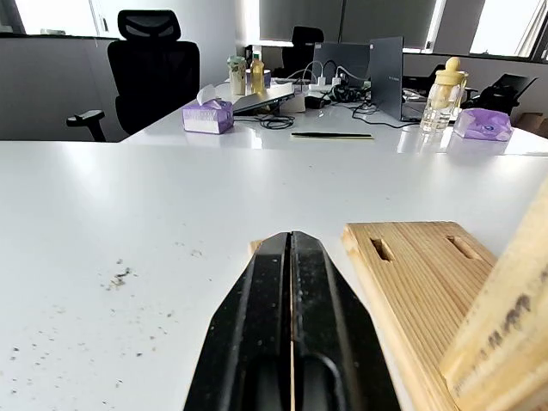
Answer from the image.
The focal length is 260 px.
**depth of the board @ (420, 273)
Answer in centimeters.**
23.2

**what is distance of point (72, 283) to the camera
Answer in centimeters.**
24.7

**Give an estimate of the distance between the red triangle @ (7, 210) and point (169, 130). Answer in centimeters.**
Can't see any red triangle

